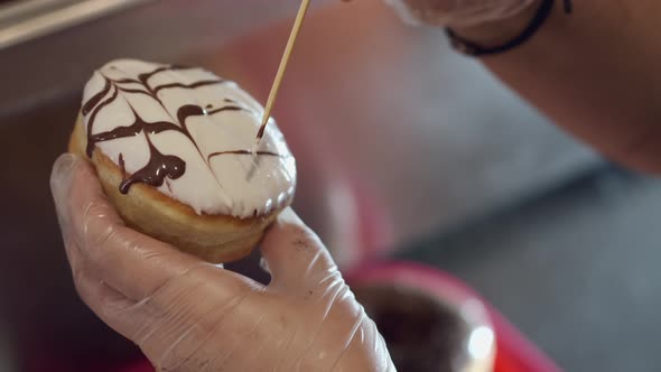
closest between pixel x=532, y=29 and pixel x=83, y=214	Pixel x=83, y=214
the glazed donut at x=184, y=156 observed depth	349mm
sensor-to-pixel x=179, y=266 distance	349mm
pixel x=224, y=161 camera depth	353mm
